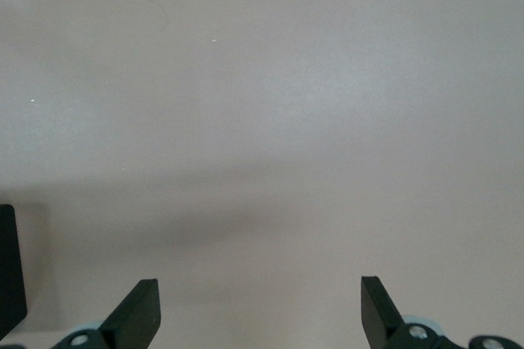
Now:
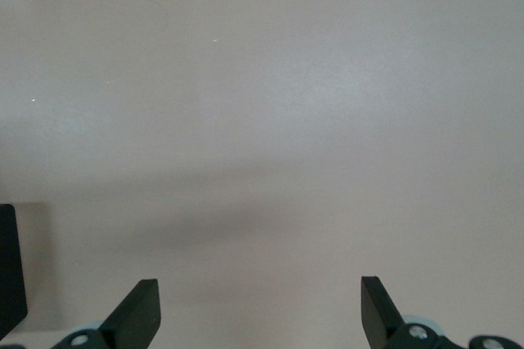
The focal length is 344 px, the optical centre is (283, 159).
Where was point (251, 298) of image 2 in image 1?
[251, 299]
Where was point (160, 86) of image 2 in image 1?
[159, 86]
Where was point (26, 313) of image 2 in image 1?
[25, 313]
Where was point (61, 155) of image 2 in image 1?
[61, 155]
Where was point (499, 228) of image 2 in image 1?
[499, 227]
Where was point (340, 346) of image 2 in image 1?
[340, 346]
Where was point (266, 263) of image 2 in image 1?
[266, 263]
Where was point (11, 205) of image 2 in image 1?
[11, 206]
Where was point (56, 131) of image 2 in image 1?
[55, 131]
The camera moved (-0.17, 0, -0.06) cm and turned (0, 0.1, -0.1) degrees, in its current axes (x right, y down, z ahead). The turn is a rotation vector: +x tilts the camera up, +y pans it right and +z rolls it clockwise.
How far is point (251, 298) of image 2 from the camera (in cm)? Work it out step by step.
In image 1: (251, 299)
Lens distortion: small
Corrected for the turn = (251, 299) rotated by (0, -0.1, 0.1) degrees = (250, 299)
Disparity in x = 250 - 251 = -1 px, too small to triangulate
Estimated depth ≈ 64.2 cm
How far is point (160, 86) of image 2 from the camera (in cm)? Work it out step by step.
In image 1: (159, 86)
Lens distortion: small
Corrected for the turn = (159, 86) rotated by (0, -0.1, 0.1) degrees = (158, 86)
Disparity in x = 158 - 160 = -2 px, too small to triangulate
Estimated depth ≈ 60.3 cm
